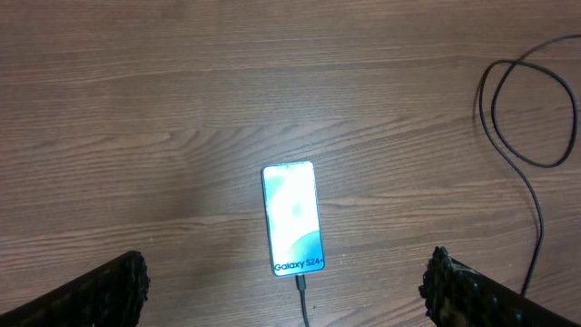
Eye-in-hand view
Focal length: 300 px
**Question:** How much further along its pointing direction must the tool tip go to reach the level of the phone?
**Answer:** roughly 28.7 cm

